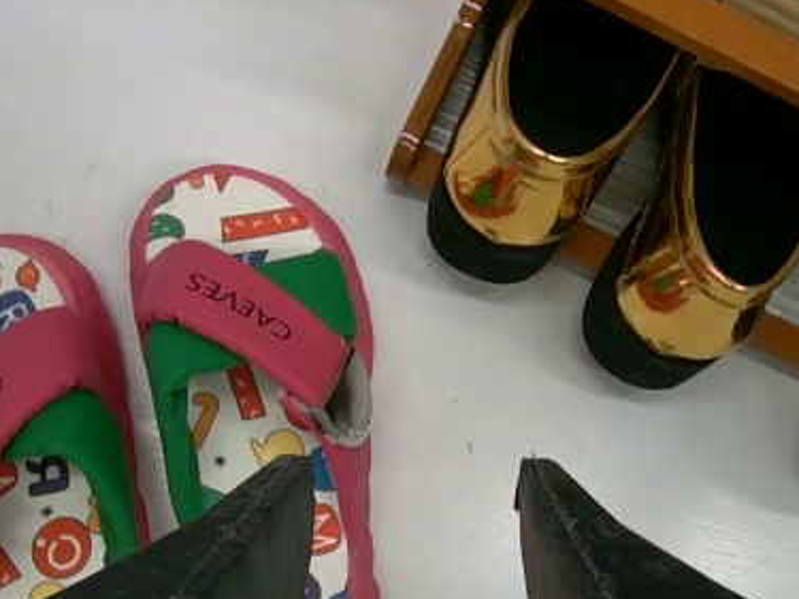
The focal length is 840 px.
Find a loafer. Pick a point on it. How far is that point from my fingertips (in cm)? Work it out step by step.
Where the fingertips would meet: pixel (414, 471), depth ≈ 14.9 cm
Loafer: pixel (689, 278), depth ≈ 34.7 cm
Ahead = object depth − fingertip depth = 34.7 − 14.9 = 19.8 cm
Right of the fingertips ≈ 10.7 cm
Down from the fingertips ≈ -5.9 cm
Straight-line distance = √(ahead² + right² + down²) = √(19.8² + 10.7² + (-5.9)²) = 23.3 cm
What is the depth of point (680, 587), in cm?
8.5
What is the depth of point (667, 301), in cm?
36.4
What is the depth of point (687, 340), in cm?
37.4
